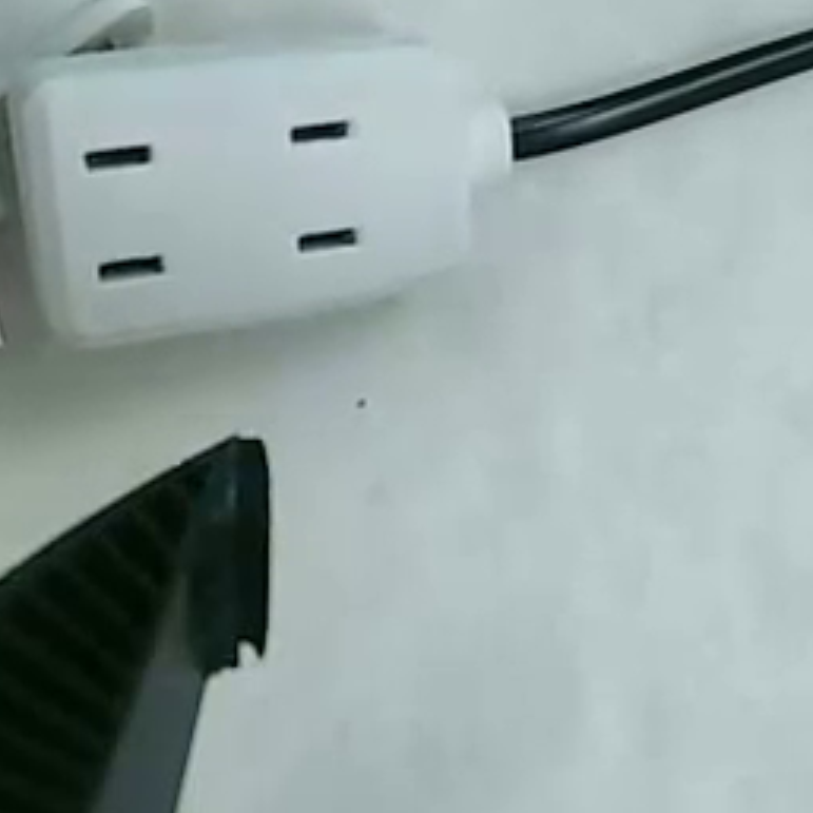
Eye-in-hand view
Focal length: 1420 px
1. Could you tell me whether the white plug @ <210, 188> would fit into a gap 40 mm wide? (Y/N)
Y
